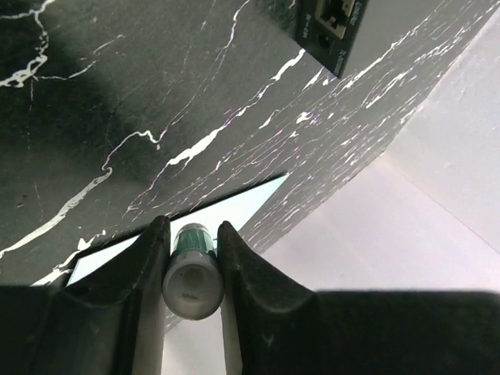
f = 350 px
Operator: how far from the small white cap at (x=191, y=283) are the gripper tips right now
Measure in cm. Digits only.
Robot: 3.7
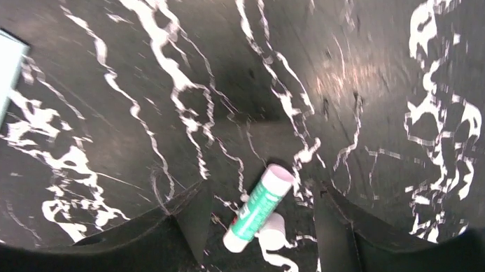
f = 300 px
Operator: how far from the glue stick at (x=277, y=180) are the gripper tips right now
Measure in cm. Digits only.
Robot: 5.8
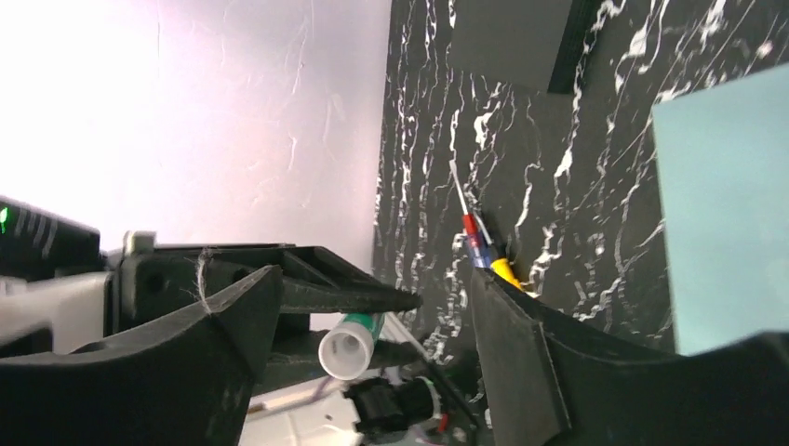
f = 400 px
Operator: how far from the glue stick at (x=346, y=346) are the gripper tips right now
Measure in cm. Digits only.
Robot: 3.2
